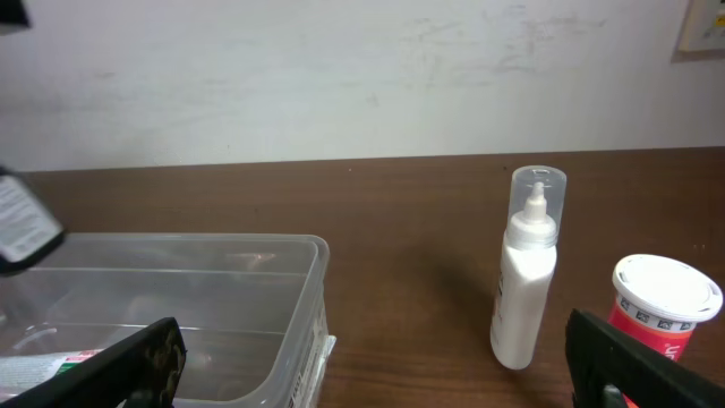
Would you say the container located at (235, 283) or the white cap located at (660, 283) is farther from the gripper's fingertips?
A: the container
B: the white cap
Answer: A
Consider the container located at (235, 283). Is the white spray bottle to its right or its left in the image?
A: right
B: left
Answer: A
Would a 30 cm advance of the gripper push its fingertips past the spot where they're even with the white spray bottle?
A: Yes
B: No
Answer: A
